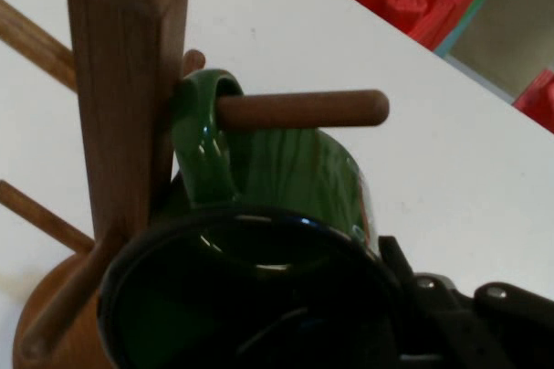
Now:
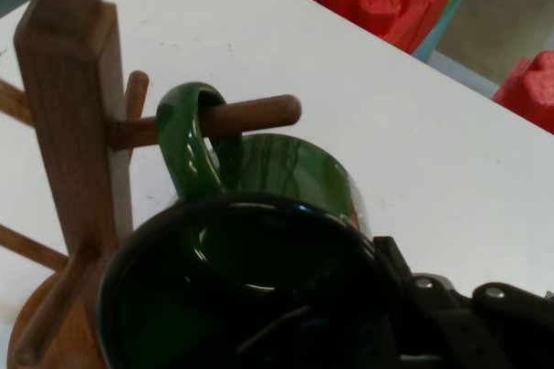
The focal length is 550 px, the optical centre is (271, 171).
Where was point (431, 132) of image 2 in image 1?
[454, 137]
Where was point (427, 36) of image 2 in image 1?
[446, 39]
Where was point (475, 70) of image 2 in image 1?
[486, 77]
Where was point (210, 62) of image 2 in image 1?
[232, 46]
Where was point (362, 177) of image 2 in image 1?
[383, 178]
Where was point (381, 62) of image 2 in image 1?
[408, 61]
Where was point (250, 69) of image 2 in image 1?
[273, 57]
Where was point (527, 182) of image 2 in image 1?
[549, 196]
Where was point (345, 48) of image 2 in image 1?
[371, 43]
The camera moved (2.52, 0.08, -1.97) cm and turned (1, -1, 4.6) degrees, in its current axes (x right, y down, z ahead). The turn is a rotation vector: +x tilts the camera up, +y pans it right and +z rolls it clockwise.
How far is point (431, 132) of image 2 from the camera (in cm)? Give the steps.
Match in image 1: (454, 137)
Lens distortion: small
With the camera's turn undone = (454, 137) rotated by (-1, 1, -4.6) degrees = (462, 131)
Disparity in x = 462 − 431 = 31 px
Pixels from centre = 462 − 271 = 191 px
Depth = (focal length × move right − pixels from centre × move ahead) / disparity = (550 × 2.52 − 191 × (-1.97)) / 31 = (1386 − (-376.27)) / 31 = 1762.27 / 31 = 56.8 cm
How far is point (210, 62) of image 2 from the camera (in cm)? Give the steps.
Match in image 1: (232, 46)
Lens distortion: small
With the camera's turn undone = (232, 46) rotated by (-1, 1, -4.6) degrees = (232, 59)
Disparity in x = 232 − 210 = 22 px
Pixels from centre = 232 − 271 = -39 px
Depth = (focal length × move right − pixels from centre × move ahead) / disparity = (550 × 2.52 − (-39) × (-1.97)) / 22 = (1386 − 76.83) / 22 = 1309.17 / 22 = 59.5 cm
